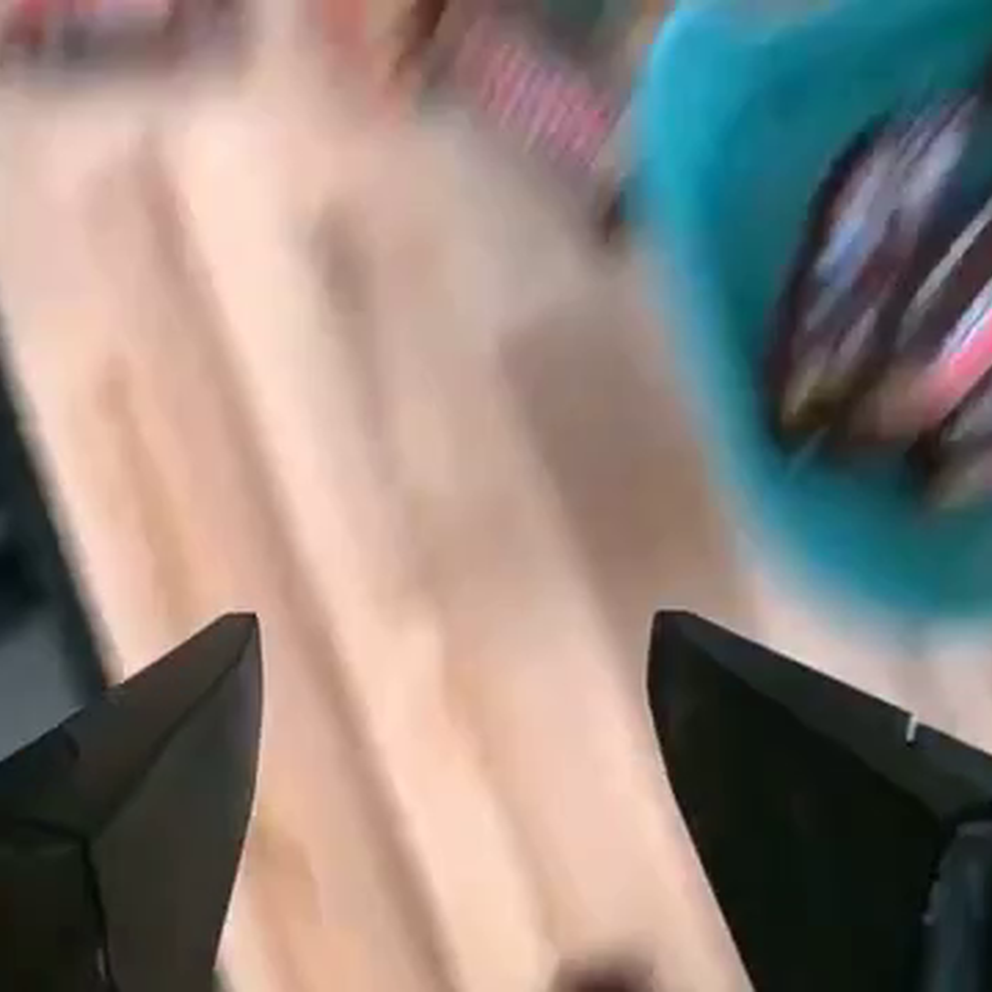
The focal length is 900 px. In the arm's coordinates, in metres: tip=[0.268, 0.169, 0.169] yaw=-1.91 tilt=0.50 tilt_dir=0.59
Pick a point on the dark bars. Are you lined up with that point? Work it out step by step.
Dark bars: at (974, 276)
Going straight down, the gripper lands at: (653, 522)
Gap right in the image ~ 0.075 m
Gap up in the image ~ 0.063 m
Image right, in the arm's axes = (cos(yaw), sin(yaw)) = (cos(-1.91), sin(-1.91)) = (-0.333, -0.943)
Image up, in the arm's axes = (-sin(yaw), cos(yaw)) = (0.943, -0.333)
Move = gap right * image right + gap up * image up = 0.075 * (-0.333, -0.943) + 0.063 * (0.943, -0.333) = (0.034, -0.092) m
Goal = tip + move = (0.268, 0.169) + (0.034, -0.092) = (0.302, 0.077) m
Distance to move = sqrt(0.034**2 + (-0.092)**2) = 0.098 m
Lined up (within 0.02 m)? 0.098 >= 0.02, so no
